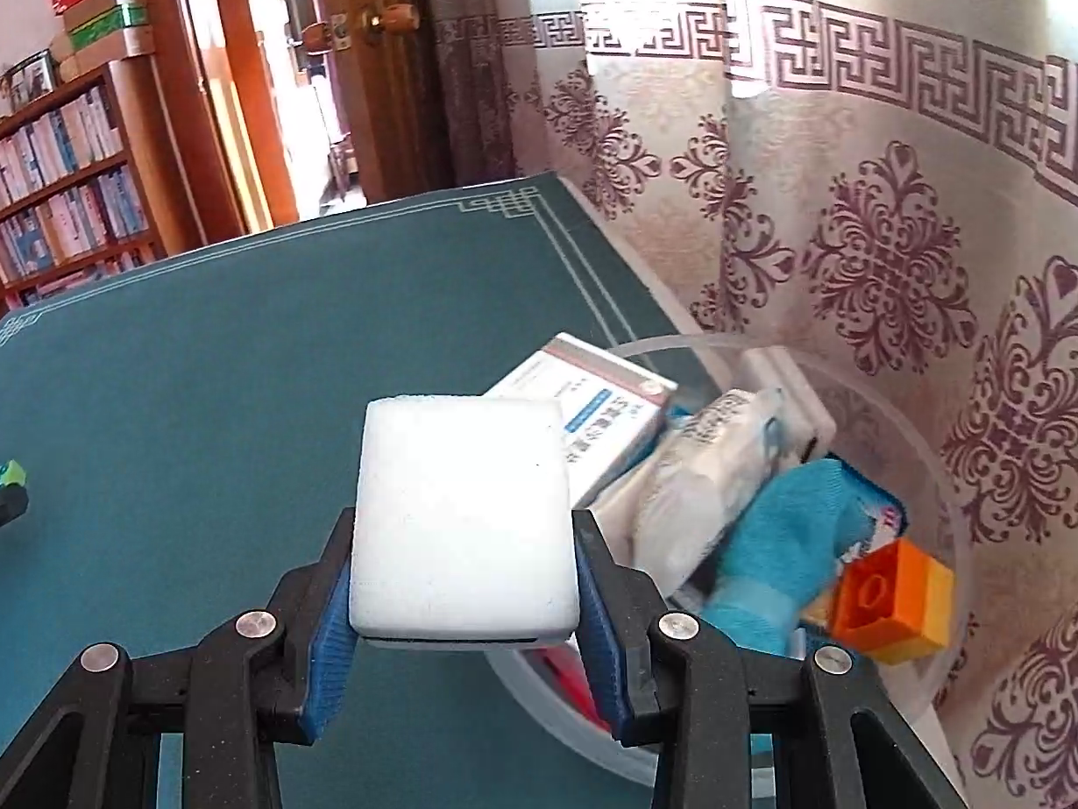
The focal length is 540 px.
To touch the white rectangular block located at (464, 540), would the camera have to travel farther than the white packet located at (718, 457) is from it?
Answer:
No
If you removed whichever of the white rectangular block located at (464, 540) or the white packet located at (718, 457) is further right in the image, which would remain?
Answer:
The white rectangular block
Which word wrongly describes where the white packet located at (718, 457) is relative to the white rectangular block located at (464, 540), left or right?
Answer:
Left
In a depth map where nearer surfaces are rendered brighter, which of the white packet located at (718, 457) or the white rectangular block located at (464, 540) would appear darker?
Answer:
The white packet
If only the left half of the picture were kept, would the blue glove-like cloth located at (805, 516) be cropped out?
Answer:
Yes
